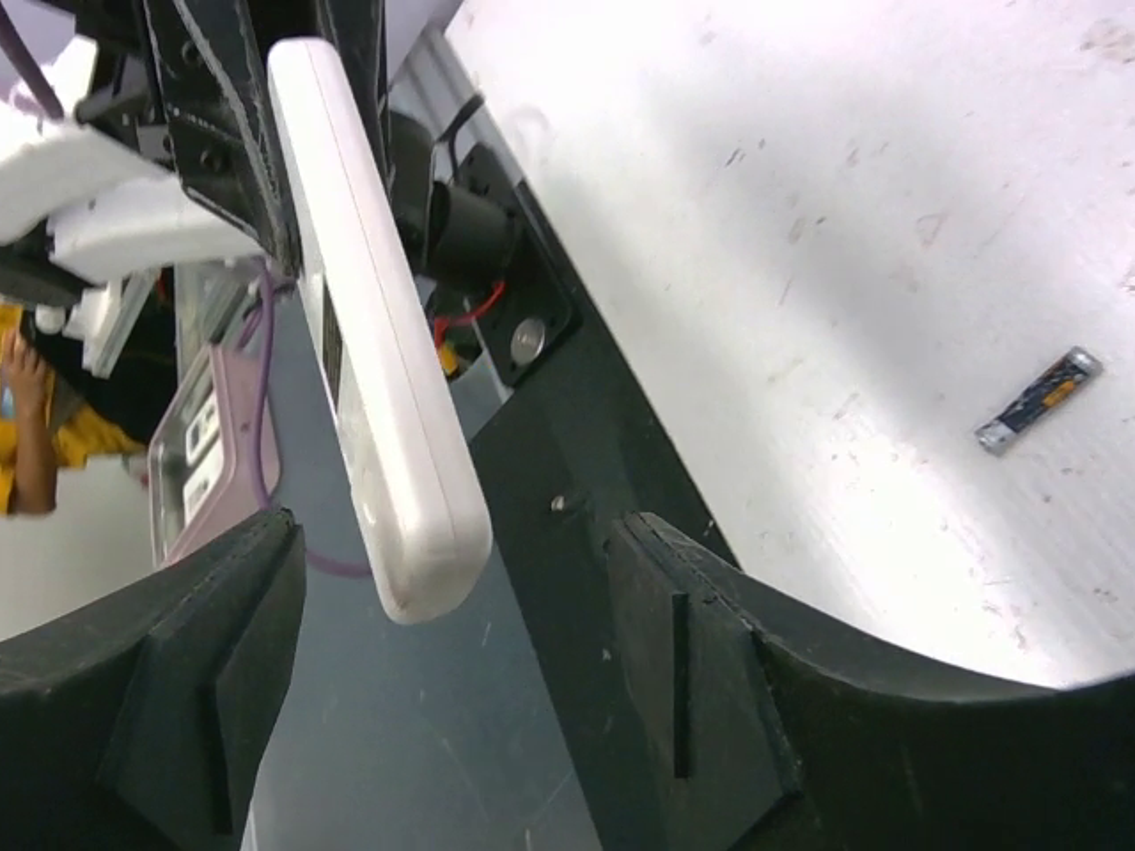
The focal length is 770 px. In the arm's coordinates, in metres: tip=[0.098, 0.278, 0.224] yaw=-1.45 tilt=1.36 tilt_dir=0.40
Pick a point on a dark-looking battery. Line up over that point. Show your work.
Dark-looking battery: pixel (1075, 371)
Where the gripper would land: (455, 518)
Error right in the picture ≈ 0.059 m
Error up in the picture ≈ 0.068 m
Picture right, in the arm's axes = (cos(yaw), sin(yaw)) = (cos(-1.45), sin(-1.45)) = (0.121, -0.993)
Picture up, in the arm's axes = (-sin(yaw), cos(yaw)) = (0.993, 0.121)
Move = error right × picture right + error up × picture up = 0.059 × (0.121, -0.993) + 0.068 × (0.993, 0.121) = (0.075, -0.050) m
Goal = tip + move = (0.098, 0.278) + (0.075, -0.050) = (0.173, 0.228) m
Length of the move = √(0.075² + (-0.050)²) = 0.090 m
Lined up already (within 0.02 m)? 0.090 ≥ 0.02, so no
